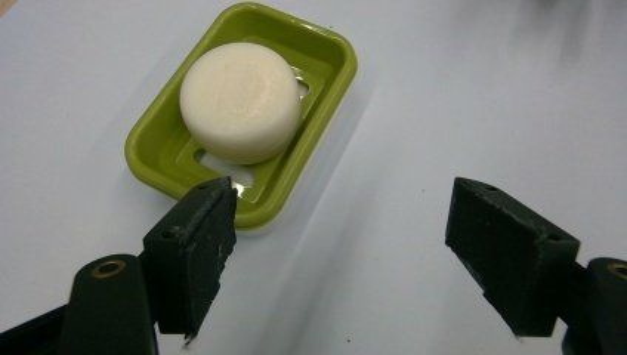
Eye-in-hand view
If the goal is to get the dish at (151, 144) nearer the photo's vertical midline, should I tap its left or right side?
left
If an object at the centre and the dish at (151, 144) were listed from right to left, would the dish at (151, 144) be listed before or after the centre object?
after
